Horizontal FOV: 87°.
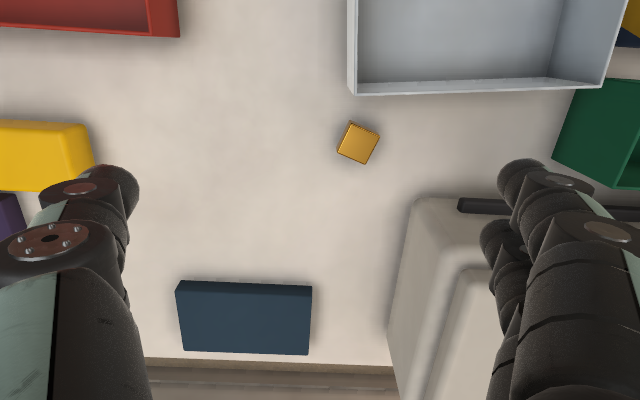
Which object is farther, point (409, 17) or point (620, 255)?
point (409, 17)

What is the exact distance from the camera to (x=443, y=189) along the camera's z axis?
58.0 centimetres

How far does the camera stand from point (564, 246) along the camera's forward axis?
0.264ft

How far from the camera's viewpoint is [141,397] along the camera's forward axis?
0.059 meters

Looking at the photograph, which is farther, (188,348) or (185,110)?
(188,348)

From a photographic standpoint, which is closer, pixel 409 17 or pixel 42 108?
pixel 409 17

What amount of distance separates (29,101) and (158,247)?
301 millimetres

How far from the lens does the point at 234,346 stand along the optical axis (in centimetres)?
68.8

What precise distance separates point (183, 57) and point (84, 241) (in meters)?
0.478

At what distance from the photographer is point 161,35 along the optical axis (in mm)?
418

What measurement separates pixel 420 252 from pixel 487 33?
1.082ft

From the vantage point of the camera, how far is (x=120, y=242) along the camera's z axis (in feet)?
0.353

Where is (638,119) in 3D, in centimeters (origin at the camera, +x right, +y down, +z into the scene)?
(38.8, -9.8, 40.8)

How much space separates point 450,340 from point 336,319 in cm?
30.4

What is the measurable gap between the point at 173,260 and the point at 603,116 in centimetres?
72.8

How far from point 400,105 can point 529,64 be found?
0.630 ft

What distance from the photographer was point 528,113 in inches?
20.68

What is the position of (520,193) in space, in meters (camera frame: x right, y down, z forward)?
(0.076, -0.002, 0.127)

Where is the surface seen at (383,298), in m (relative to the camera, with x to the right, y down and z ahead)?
(0.129, 0.200, 0.681)

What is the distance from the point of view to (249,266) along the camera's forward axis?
0.646 metres

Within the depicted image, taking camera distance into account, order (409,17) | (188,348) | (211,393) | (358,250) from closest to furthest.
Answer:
(409,17), (358,250), (188,348), (211,393)

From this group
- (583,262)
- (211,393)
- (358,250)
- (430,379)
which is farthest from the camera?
(211,393)

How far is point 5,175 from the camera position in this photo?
501 millimetres
